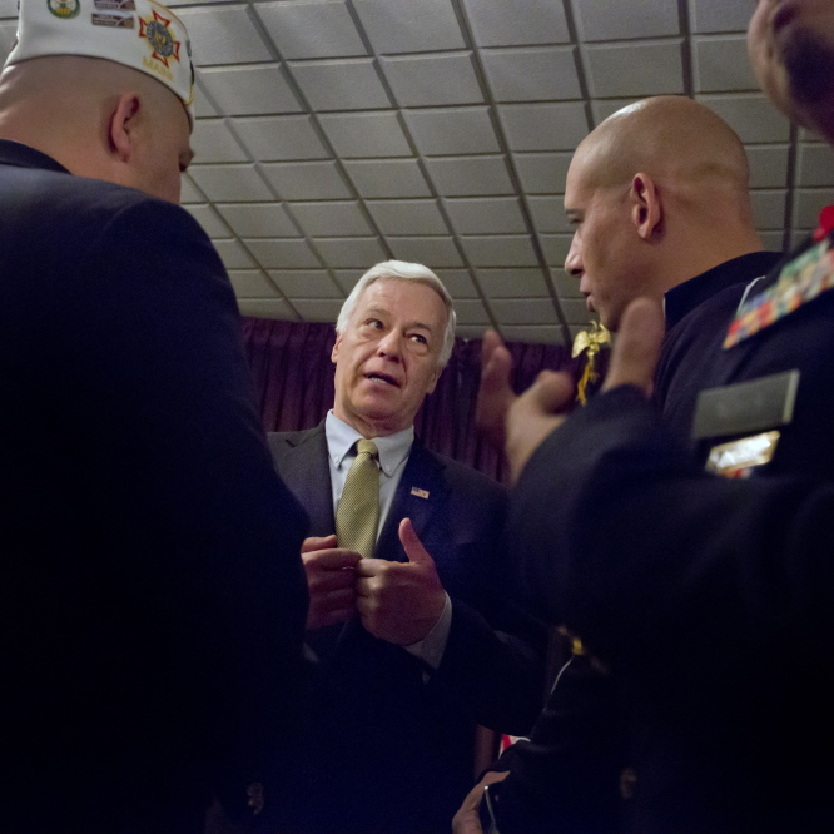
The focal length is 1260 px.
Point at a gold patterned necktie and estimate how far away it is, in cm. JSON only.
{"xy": [360, 501], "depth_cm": 189.4}
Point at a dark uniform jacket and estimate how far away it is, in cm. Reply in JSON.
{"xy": [92, 521], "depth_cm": 104.8}
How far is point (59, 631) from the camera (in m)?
1.034
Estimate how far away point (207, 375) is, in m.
1.092
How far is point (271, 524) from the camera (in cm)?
110.6
